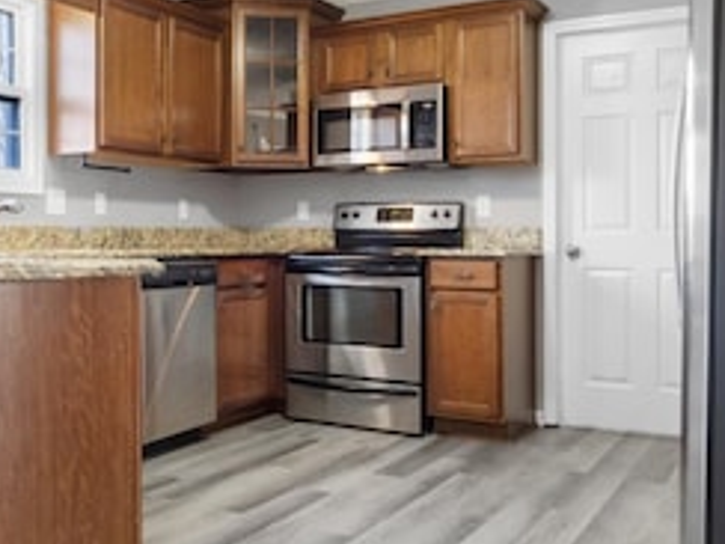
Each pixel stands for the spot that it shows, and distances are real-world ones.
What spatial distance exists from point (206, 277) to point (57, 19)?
1.43 m

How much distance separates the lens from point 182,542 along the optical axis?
291cm

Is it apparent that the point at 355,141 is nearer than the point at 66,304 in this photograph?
No

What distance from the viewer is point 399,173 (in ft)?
17.5

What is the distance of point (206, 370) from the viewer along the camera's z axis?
4.39m

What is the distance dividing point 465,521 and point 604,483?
87 cm

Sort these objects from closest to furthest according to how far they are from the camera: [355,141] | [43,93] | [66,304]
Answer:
[66,304]
[43,93]
[355,141]

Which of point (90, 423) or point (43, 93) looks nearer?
point (90, 423)

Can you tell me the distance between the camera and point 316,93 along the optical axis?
5196 mm

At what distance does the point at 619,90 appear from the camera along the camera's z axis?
4869 mm

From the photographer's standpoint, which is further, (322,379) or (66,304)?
(322,379)

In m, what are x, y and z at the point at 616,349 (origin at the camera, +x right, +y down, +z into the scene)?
(1.25, 0.38, 4.93)

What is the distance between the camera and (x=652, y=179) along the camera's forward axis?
480 centimetres

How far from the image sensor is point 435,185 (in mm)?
5259

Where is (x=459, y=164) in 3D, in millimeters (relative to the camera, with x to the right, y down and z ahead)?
(486, -581, 5015)

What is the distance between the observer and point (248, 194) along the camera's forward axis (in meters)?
5.78

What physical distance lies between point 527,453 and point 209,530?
1818 millimetres

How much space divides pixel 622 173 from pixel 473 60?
939 mm

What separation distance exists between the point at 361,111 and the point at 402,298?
1.11 metres

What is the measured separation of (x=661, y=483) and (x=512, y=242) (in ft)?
5.17

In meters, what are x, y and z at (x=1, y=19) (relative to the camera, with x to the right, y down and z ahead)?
(-1.69, -1.18, 4.03)

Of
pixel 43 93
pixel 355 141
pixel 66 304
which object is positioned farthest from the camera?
pixel 355 141

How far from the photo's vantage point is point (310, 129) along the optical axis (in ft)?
17.0
